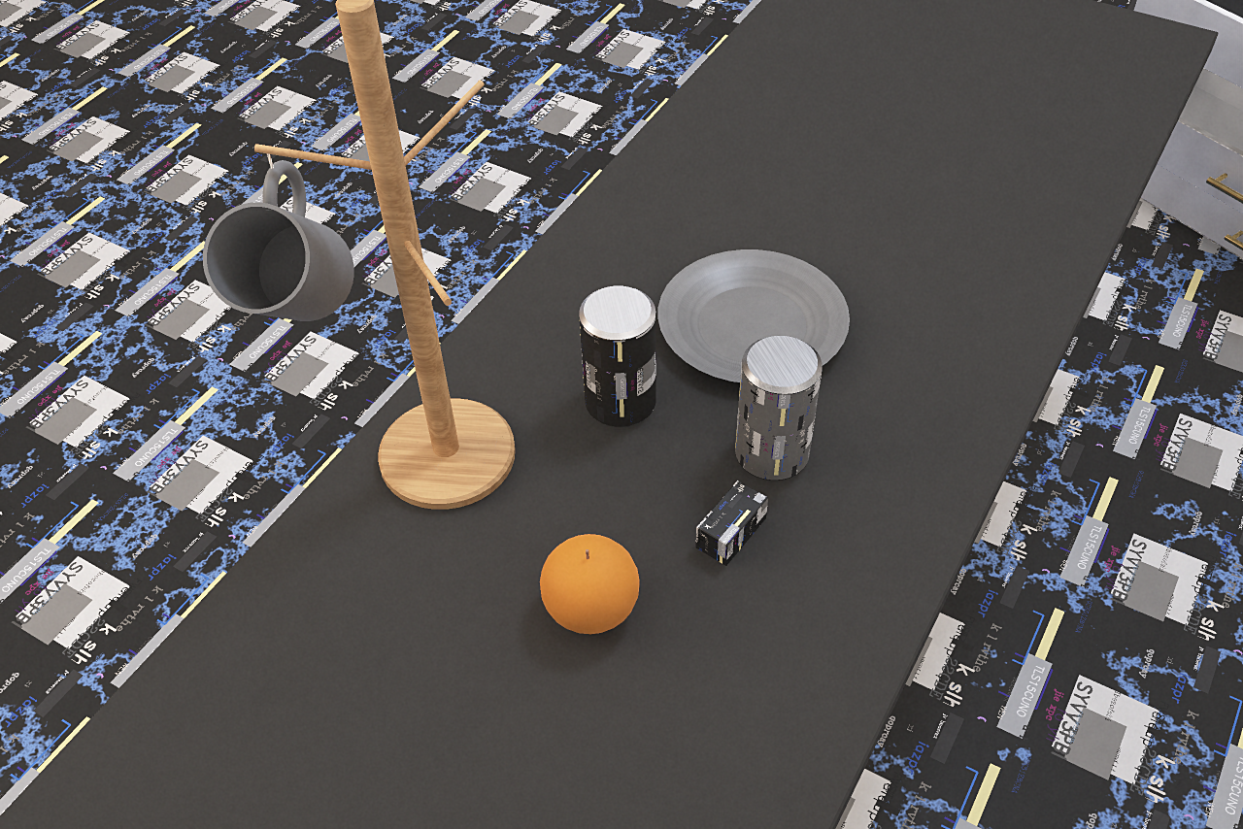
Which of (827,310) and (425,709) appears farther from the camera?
(827,310)

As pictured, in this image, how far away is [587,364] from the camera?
1.085m

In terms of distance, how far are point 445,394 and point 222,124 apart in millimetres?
1771

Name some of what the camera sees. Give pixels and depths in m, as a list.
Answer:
- plate [749, 309]: 1.224 m
- mug [274, 256]: 0.958 m

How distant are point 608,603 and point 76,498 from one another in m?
1.301

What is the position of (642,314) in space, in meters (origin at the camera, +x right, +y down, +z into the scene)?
(0.018, -0.086, 1.056)

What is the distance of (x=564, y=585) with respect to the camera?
946 mm

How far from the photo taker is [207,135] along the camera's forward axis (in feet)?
8.354

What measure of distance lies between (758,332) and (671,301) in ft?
0.299

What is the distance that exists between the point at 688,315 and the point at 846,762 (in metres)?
0.475

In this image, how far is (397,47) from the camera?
2.743 metres

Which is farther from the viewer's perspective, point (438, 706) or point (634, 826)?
point (438, 706)

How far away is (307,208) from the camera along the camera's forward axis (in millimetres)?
2386

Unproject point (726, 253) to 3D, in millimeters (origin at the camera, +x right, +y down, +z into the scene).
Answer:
(107, -163, 1257)

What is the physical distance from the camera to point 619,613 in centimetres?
95.5

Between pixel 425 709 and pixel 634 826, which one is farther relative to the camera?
pixel 425 709

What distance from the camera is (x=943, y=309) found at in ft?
4.016

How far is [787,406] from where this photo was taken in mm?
1009
